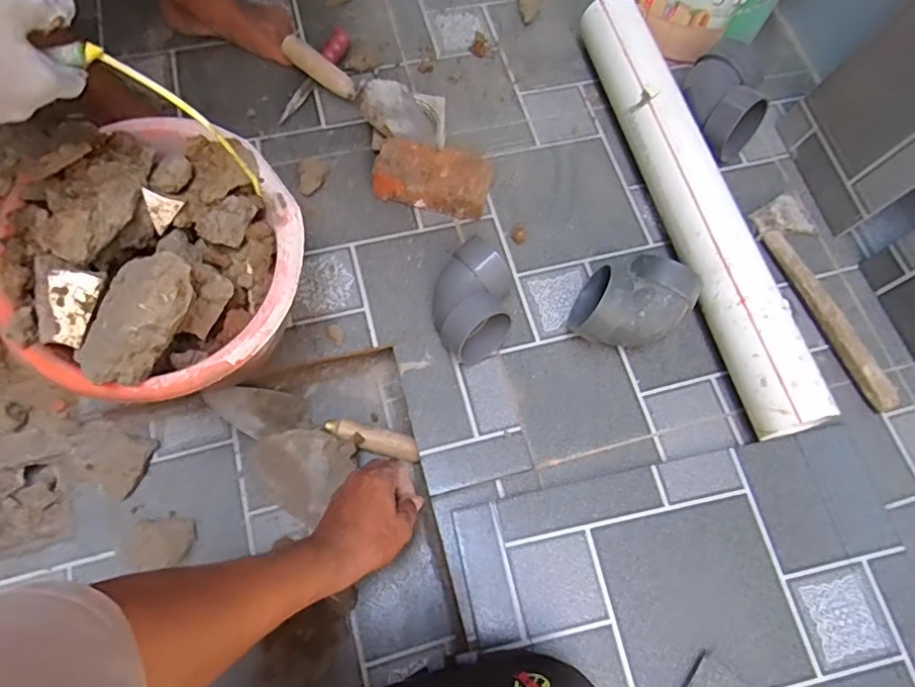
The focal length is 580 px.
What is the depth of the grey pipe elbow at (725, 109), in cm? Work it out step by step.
Opposite edges: (725, 38), (725, 164)
Physical size across the line of sight ≈ 18.4 cm
Size in the image = 164 - 38 = 126 px
Distance from the camera = focal length · physical size / size in the image = 580 · 18.4 / 126 = 84.7 cm
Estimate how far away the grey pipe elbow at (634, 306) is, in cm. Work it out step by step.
Opposite edges: (573, 302), (697, 301)
Physical size across the line of sight ≈ 15.2 cm
Size in the image = √((697 - 573)² + (302 - 301)²) = 124 px
Distance from the camera = focal length · physical size / size in the image = 580 · 15.2 / 124 = 71.1 cm
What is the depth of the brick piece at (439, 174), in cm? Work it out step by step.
Opposite edges: (373, 162), (489, 191)
Physical size across the line of sight ≈ 16.4 cm
Size in the image = √((489 - 373)² + (191 - 162)²) = 120 px
Distance from the camera = focal length · physical size / size in the image = 580 · 16.4 / 120 = 79.3 cm
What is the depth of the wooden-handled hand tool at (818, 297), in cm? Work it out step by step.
Opposite edges: (770, 202), (881, 412)
Physical size across the line of sight ≈ 31.7 cm
Size in the image = √((881 - 770)² + (412 - 202)²) = 238 px
Distance from the camera = focal length · physical size / size in the image = 580 · 31.7 / 238 = 77.3 cm
